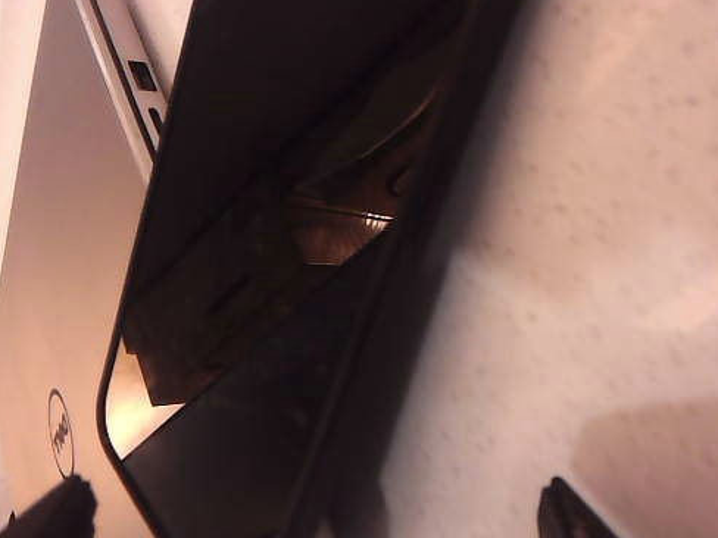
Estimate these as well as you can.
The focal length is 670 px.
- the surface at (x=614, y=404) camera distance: 100 millimetres
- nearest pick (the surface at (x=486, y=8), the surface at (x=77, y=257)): The surface at (x=486, y=8)
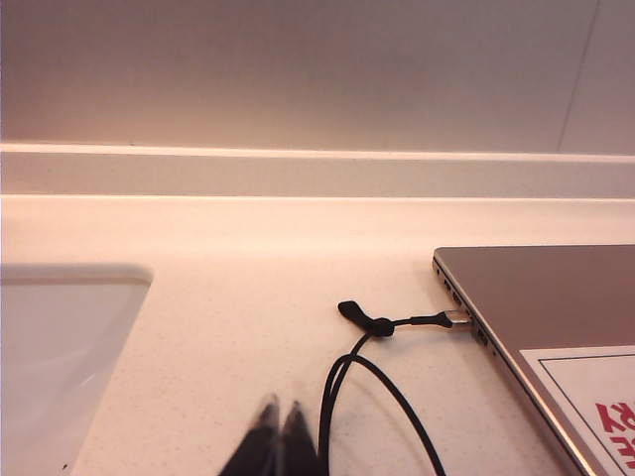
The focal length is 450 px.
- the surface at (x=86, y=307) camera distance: 327 millimetres
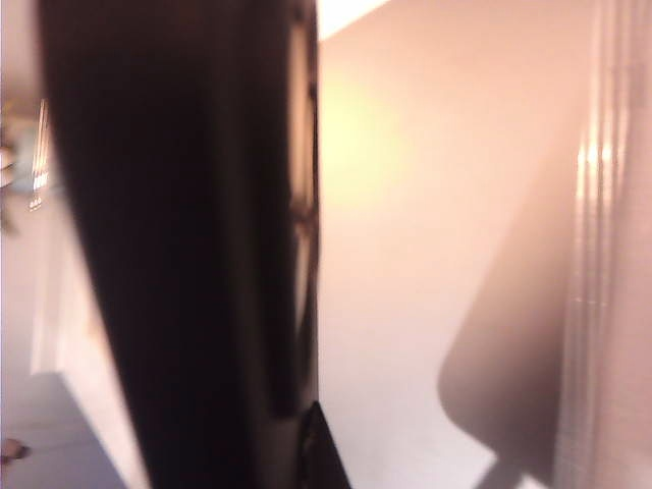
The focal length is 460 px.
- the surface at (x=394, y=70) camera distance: 216 millimetres
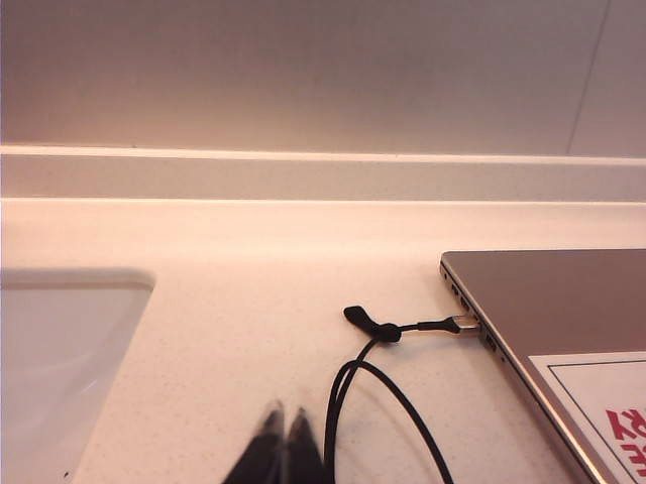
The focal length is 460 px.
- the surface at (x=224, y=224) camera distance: 463 millimetres
